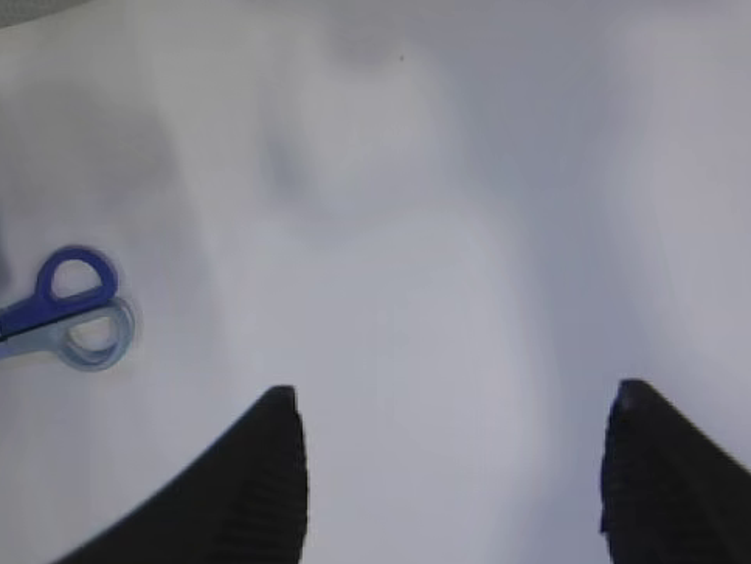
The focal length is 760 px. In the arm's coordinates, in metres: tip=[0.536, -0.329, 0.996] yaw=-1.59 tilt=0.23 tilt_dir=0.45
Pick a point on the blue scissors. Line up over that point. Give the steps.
Blue scissors: at (39, 323)
Where the gripper would land: (491, 201)
Offset right in the image ≈ -0.190 m
Offset up in the image ≈ -0.053 m
Image right, in the arm's axes = (cos(yaw), sin(yaw)) = (cos(-1.59), sin(-1.59)) = (-0.019, -1.000)
Image up, in the arm's axes = (-sin(yaw), cos(yaw)) = (1.000, -0.019)
Move = offset right × image right + offset up × image up = -0.190 × (-0.019, -1.000) + (-0.053) × (1.000, -0.019) = (-0.049, 0.191) m
New position = tip + move = (0.536, -0.329) + (-0.049, 0.191) = (0.487, -0.138) m
Length of the move = √((-0.049)² + 0.191²) = 0.197 m
Already lined up (within 0.02 m)? 0.197 ≥ 0.02, so no
